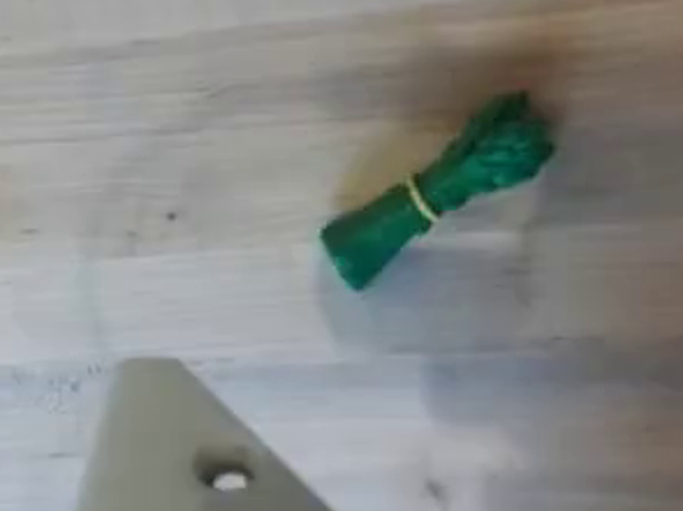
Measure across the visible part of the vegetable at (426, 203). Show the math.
Actual size ≈ 9.9 cm
Opposite edges: (335, 272), (542, 116)
Size in pixels = √((542 - 335)² + (272 - 116)²) = 259 px
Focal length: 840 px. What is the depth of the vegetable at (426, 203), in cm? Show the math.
Distance from the camera = focal length × actual size / size in pixels = 840 × 9.9 / 259 = 32.1 cm
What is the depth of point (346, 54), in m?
0.34
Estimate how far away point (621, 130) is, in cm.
32.5
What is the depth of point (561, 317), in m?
0.34
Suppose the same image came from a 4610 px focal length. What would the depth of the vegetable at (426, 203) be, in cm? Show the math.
Distance from the camera = focal length × actual size / size in pixels = 4610 × 9.9 / 259 = 176.2 cm
